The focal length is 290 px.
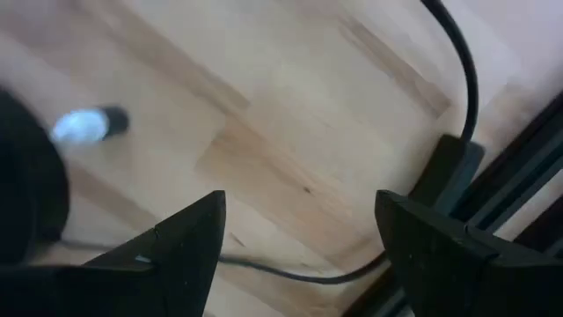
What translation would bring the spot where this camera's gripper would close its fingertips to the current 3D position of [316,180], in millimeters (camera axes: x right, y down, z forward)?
(13, -3, 79)

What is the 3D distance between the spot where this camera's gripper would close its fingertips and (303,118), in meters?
0.08

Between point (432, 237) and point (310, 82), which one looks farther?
point (310, 82)

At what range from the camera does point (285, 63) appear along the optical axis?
6.71 inches

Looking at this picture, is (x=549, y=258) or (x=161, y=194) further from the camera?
(x=161, y=194)

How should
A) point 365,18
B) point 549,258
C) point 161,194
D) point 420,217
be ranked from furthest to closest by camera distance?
point 161,194
point 365,18
point 420,217
point 549,258

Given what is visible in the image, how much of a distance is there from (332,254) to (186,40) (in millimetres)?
168

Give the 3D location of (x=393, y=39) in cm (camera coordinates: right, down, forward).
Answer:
(6.6, -6.9, 16.6)

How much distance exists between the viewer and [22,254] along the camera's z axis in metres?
0.17

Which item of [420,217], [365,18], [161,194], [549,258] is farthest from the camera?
[161,194]

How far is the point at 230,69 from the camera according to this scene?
172 mm

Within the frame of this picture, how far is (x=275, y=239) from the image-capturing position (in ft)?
0.65

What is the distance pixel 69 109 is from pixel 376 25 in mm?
193

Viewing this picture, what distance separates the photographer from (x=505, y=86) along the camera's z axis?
0.17 meters

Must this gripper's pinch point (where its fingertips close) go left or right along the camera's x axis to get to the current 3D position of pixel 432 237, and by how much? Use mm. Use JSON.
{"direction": "right", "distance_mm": 32}

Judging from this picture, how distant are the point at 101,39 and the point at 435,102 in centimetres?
20.4

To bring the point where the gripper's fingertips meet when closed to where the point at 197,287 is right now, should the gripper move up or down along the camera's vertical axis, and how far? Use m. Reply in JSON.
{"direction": "down", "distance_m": 0.017}

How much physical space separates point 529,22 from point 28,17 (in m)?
0.29

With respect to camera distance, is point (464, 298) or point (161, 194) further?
point (161, 194)

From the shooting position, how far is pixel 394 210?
0.10 meters

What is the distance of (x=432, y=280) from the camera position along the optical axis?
0.08m

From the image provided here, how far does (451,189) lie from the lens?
165 mm

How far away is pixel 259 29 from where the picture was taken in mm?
166

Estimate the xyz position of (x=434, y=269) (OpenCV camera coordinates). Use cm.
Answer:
(4.3, 3.1, 8.0)

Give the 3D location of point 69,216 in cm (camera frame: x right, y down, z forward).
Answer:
(-14.5, 4.1, 19.5)

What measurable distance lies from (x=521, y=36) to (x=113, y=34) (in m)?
0.24

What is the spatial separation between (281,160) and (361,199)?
0.06 m
